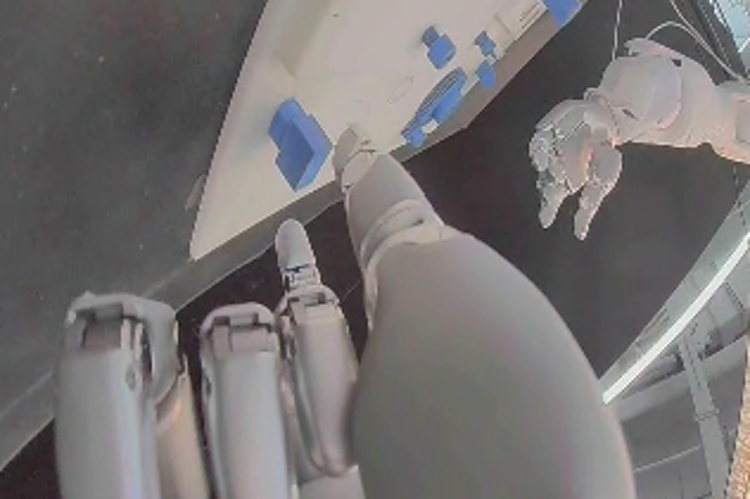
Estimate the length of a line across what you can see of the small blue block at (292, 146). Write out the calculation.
Physical size ≈ 2.3 cm
Endpoints: (275, 164), (317, 122)
Apparent size = √((317 − 275)² + (164 − 122)²) = 59 px
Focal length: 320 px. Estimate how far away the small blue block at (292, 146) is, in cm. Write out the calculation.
Depth = focal length × physical size / apparent size = 320 × 2.3 / 59 = 12.5 cm
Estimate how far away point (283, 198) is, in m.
0.221
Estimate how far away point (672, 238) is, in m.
1.078
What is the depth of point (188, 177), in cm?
12.0
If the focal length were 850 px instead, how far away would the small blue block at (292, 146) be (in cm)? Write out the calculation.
Depth = focal length × physical size / apparent size = 850 × 2.3 / 59 = 33.1 cm
